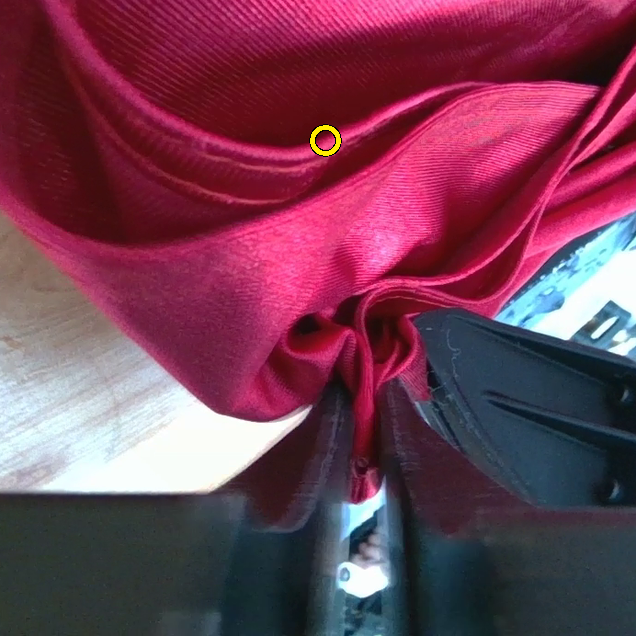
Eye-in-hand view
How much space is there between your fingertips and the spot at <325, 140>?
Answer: 8.1 cm
